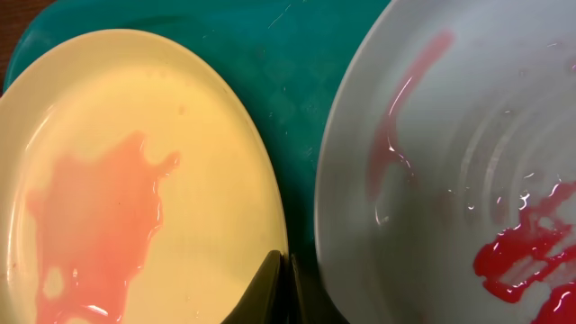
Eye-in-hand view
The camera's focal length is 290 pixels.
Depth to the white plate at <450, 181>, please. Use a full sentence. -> Seen from the camera, the white plate at <450, 181> lies at a depth of 9.3 centimetres.
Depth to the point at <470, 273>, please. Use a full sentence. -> Seen from the camera, the point at <470, 273> lies at a depth of 8.9 centimetres.
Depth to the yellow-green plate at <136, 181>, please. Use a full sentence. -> Seen from the camera, the yellow-green plate at <136, 181> lies at a depth of 14.0 centimetres.
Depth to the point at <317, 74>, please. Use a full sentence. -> Seen from the camera, the point at <317, 74> lies at a depth of 11.5 centimetres.
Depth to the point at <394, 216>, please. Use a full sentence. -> Seen from the camera, the point at <394, 216> lies at a depth of 9.7 centimetres.
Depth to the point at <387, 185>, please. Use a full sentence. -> Seen from the camera, the point at <387, 185> lies at a depth of 9.8 centimetres.
